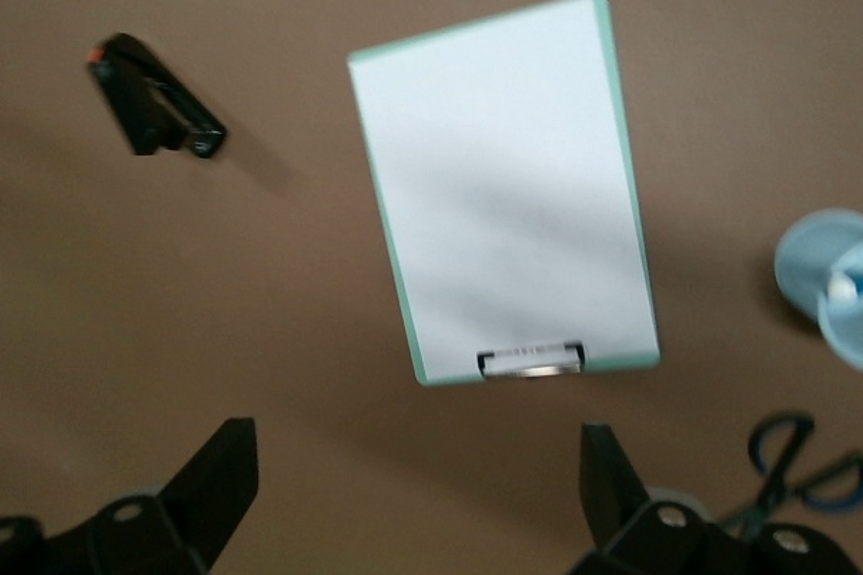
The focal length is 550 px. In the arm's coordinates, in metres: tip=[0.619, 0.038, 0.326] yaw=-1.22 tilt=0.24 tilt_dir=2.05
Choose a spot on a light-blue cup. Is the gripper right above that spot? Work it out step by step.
Light-blue cup: at (842, 264)
Where the gripper would land: (532, 250)
Gap right in the picture ≈ 0.201 m
Gap up in the picture ≈ 0.014 m (measured in the arm's xy plane; from this camera angle, the point appears below the landing spot)
Picture right, in the arm's axes = (cos(yaw), sin(yaw)) = (cos(-1.22), sin(-1.22)) = (0.344, -0.939)
Picture up, in the arm's axes = (-sin(yaw), cos(yaw)) = (0.939, 0.344)
Move = gap right × picture right + gap up × picture up = 0.201 × (0.344, -0.939) + 0.014 × (0.939, 0.344) = (0.082, -0.184) m
Target = tip + move = (0.619, 0.038) + (0.082, -0.184) = (0.701, -0.146) m
Length of the move = √(0.082² + (-0.184)²) = 0.201 m
Lined up (within 0.02 m)? 0.201 ≥ 0.02, so no
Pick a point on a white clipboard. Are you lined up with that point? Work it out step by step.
White clipboard: at (492, 117)
Where the gripper would land: (532, 250)
Gap right in the picture ≈ -0.033 m
Gap up in the picture ≈ 0.113 m
Picture right, in the arm's axes = (cos(yaw), sin(yaw)) = (cos(-1.22), sin(-1.22)) = (0.344, -0.939)
Picture up, in the arm's axes = (-sin(yaw), cos(yaw)) = (0.939, 0.344)
Move = gap right × picture right + gap up × picture up = -0.033 × (0.344, -0.939) + 0.113 × (0.939, 0.344) = (0.095, 0.070) m
Target = tip + move = (0.619, 0.038) + (0.095, 0.070) = (0.714, 0.108) m
Length of the move = √(0.095² + 0.070²) = 0.118 m
Lined up (within 0.02 m)? 0.118 ≥ 0.02, so no
